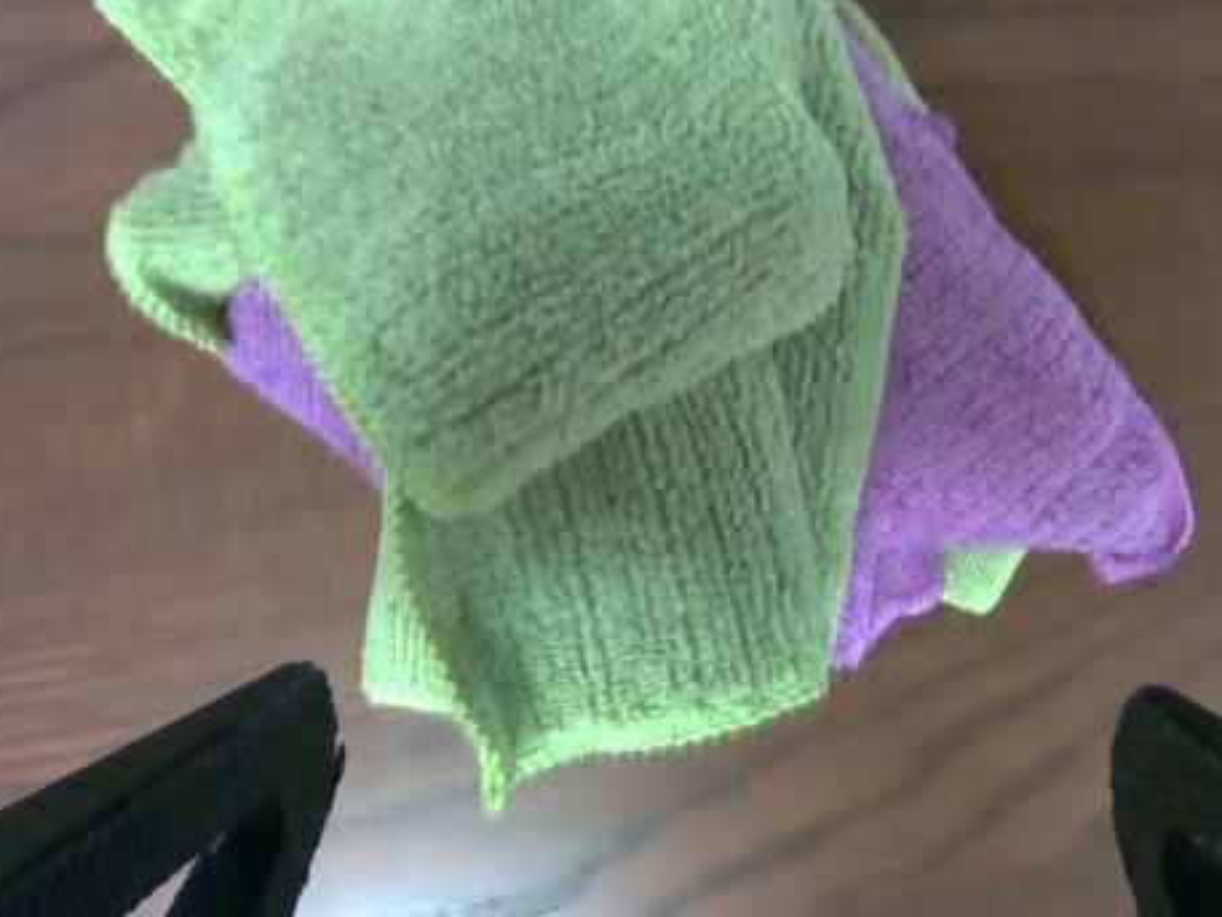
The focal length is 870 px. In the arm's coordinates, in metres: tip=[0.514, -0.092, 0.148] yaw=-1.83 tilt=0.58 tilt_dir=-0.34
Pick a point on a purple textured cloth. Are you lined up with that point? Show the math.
Purple textured cloth: at (1012, 410)
Where the gripper would land: (695, 634)
Offset right in the picture ≈ 0.070 m
Offset up in the picture ≈ 0.056 m
Picture right, in the arm's axes = (cos(yaw), sin(yaw)) = (cos(-1.83), sin(-1.83)) = (-0.256, -0.967)
Picture up, in the arm's axes = (-sin(yaw), cos(yaw)) = (0.967, -0.256)
Move = offset right · picture right + offset up · picture up = 0.070 · (-0.256, -0.967) + 0.056 · (0.967, -0.256) = (0.036, -0.082) m
Target = tip + move = (0.514, -0.092) + (0.036, -0.082) = (0.550, -0.174) m
Length of the move = √(0.036² + (-0.082)²) = 0.090 m
Lined up (within 0.02 m)? 0.090 ≥ 0.02, so no
